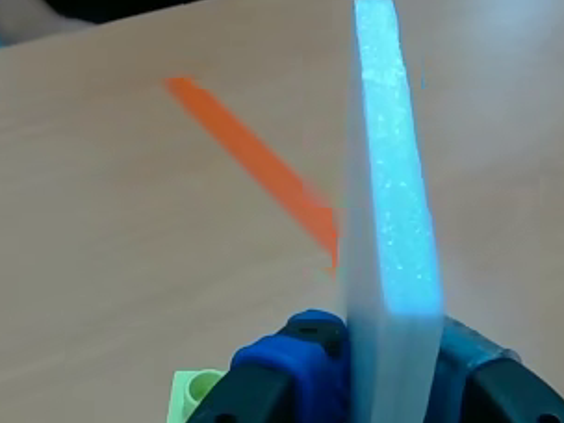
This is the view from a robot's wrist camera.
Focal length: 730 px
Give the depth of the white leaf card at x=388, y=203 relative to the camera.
Estimated at 86 mm.
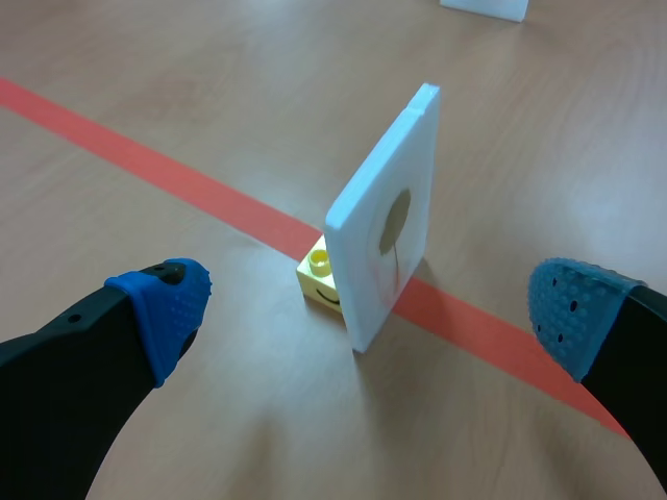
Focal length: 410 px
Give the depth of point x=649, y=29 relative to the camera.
Estimated at 267 mm.
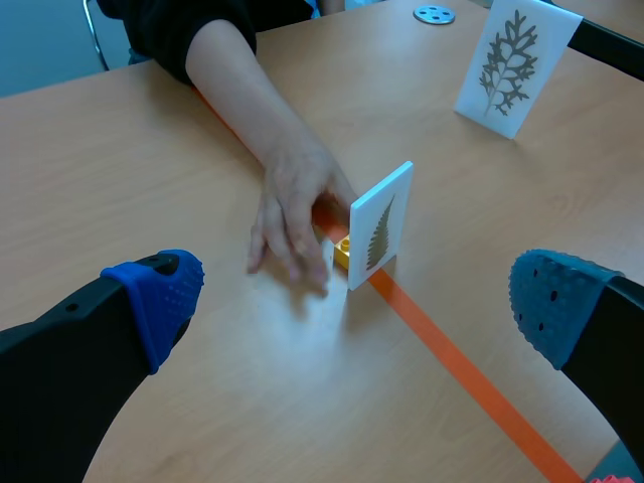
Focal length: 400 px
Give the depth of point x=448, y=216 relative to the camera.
Estimated at 407 mm.
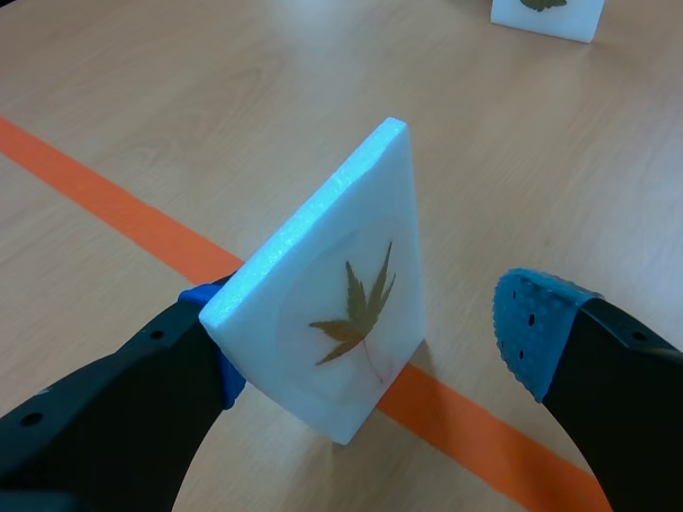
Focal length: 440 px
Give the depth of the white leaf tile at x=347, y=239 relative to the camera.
Estimated at 89 mm.
